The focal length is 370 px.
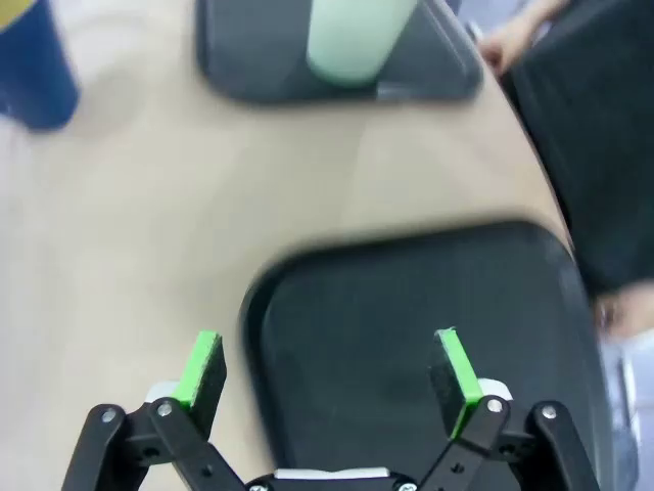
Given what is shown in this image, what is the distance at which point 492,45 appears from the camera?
435mm

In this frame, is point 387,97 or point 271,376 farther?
point 387,97

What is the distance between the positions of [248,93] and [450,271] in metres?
0.20

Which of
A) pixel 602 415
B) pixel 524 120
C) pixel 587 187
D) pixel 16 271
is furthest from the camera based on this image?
pixel 524 120

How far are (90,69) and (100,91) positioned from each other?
37 mm

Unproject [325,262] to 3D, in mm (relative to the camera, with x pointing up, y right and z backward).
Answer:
(-5, -2, -229)

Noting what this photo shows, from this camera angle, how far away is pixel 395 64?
301 mm

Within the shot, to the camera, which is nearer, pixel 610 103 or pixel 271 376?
pixel 271 376

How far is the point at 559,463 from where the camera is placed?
0.07 metres

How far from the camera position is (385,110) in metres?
0.28

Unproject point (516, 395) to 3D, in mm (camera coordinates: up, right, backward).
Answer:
(-100, 134, -227)

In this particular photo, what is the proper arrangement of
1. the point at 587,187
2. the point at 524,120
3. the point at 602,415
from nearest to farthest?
the point at 602,415 < the point at 587,187 < the point at 524,120

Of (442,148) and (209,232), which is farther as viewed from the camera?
(442,148)

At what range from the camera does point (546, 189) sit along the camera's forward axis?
294 mm

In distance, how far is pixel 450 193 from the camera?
10.59 inches

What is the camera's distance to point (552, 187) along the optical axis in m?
0.32

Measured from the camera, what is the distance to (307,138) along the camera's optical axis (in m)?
0.26

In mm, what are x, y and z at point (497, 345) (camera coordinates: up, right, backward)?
(-63, 118, -235)

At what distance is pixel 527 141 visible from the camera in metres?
0.31

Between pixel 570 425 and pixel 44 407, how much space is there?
0.27m

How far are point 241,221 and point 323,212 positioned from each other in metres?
0.05

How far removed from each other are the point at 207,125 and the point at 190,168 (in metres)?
0.04

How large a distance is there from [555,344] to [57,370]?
35.1 cm
